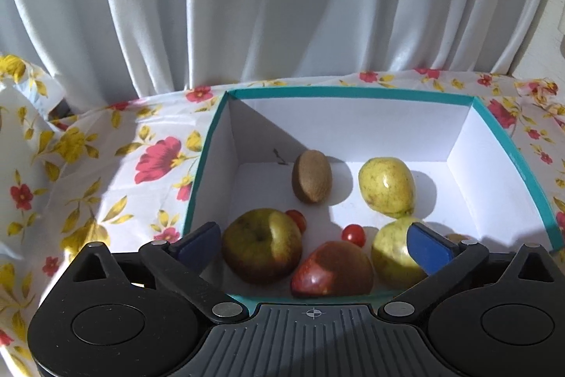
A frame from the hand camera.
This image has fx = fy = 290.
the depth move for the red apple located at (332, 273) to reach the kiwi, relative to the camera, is farther
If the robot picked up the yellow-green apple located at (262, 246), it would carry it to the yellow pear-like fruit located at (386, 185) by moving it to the right in the frame.
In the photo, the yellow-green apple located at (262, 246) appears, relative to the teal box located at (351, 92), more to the left.
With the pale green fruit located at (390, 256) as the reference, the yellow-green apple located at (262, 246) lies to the left in the picture.
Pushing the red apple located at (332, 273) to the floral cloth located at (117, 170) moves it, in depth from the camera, farther
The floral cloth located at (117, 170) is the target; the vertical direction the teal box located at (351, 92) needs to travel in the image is down.
